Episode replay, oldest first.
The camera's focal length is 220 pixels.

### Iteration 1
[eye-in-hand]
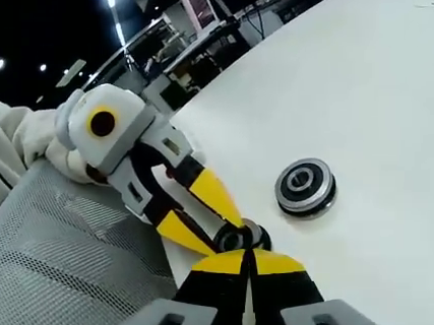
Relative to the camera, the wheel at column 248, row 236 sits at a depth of 13.7 centimeters.
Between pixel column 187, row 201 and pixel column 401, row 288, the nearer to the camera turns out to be pixel column 401, row 288.

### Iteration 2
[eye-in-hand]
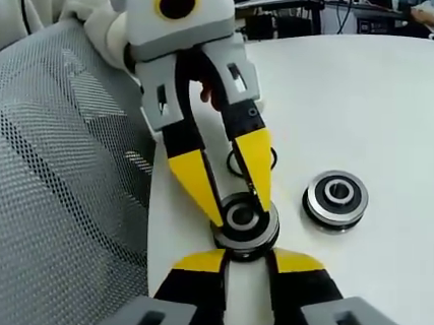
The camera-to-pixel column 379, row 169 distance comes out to 14.1 centimeters.

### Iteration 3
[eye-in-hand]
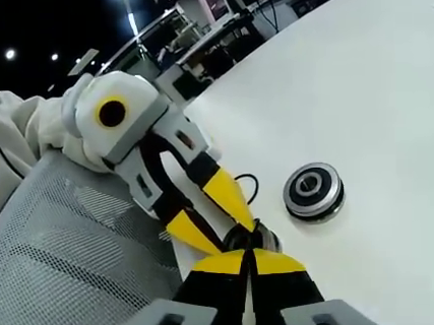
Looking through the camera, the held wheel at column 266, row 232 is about 13.7 centimeters away.
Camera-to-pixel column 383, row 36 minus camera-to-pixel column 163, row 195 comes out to 4.5 centimeters.
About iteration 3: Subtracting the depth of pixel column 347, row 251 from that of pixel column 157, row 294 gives 8.5 centimeters.

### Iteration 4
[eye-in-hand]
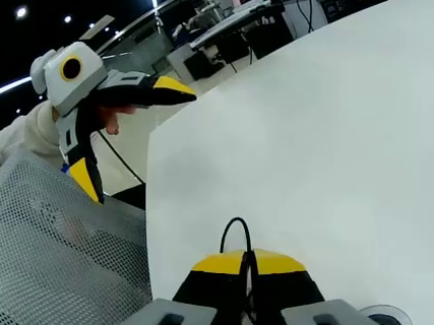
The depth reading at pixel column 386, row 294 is 7.5 centimeters.
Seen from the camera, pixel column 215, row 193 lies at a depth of 21.8 centimeters.
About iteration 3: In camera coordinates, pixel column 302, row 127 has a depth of 21.0 centimeters.
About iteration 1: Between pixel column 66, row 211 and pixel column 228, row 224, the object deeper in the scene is pixel column 66, row 211.
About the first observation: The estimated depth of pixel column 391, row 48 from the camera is 17.8 centimeters.
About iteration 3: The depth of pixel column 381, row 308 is 6.8 centimeters.
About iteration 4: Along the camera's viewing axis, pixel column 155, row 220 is 23.9 centimeters out.
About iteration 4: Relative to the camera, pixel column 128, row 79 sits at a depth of 22.2 centimeters.
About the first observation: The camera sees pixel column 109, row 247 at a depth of 21.2 centimeters.
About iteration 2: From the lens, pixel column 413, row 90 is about 21.1 centimeters away.
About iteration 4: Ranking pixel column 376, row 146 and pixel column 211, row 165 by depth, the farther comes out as pixel column 211, row 165.
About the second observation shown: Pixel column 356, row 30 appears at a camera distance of 139.2 centimeters.
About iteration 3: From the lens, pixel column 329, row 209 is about 12.3 centimeters away.
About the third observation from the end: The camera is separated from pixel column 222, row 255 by 10.1 centimeters.
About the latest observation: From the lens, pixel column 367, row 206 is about 11.9 centimeters away.
